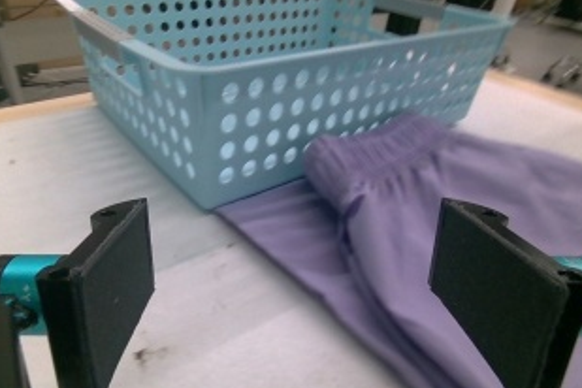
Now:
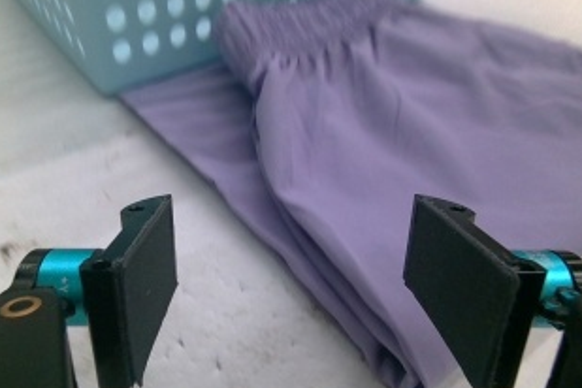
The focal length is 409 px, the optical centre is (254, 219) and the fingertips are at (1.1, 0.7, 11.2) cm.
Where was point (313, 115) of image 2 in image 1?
[399, 234]
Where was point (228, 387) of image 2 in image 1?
out of view
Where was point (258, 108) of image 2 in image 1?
[353, 226]
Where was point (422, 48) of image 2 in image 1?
[480, 173]
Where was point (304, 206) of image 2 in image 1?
[416, 320]
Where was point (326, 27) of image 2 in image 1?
[396, 155]
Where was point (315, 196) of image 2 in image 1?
[418, 310]
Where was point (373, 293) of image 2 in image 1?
out of view
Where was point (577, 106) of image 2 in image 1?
out of view
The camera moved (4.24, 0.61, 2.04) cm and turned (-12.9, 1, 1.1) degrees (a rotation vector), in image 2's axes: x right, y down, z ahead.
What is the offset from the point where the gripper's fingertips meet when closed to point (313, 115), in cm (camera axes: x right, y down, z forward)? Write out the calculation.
Same point in image 1: (399, 234)
Lens distortion: small
With the camera's turn undone = (399, 234) rotated by (12.9, -1, -1.1) degrees = (393, 138)
Disparity in x = 393 - 313 = 80 px
Pixels from centre = 393 - 254 = 139 px
Depth = (focal length * move right - pixels from centre * move ahead) / disparity = (409 * 4.24 - 139 * 2.04) / 80 = (1734.16 - 283.56) / 80 = 1450.6 / 80 = 18.1 cm
Right of the camera = (x - centre x) * depth / focal length = (313 - 254) * 18.1 / 409 = 2.6 cm
Down from the camera = (y - centre y) * depth / focal length = (115 - 219) * 18.1 / 409 = -4.6 cm
Offset = (right, down, depth) - fingertips = (2.6, -4.6, 18.1) - (1.1, 0.7, 11.2) = (1.5, -5.3, 6.9) cm
Between the fingers? no
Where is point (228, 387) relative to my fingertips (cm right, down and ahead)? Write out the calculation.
Same point in image 1: out of view, so can't triangulate
Depth ~ 12.1 cm
Right of the camera = (x - centre x) * depth / focal length = (228 - 254) * 12.1 / 409 = -0.8 cm
Down from the camera = (y - centre y) * depth / focal length = (387 - 219) * 12.1 / 409 = 5.0 cm
Offset = (right, down, depth) - fingertips = (-0.8, 5.0, 12.1) - (1.1, 0.7, 11.2) = (-1.9, 4.3, 0.9) cm
Between the fingers? no
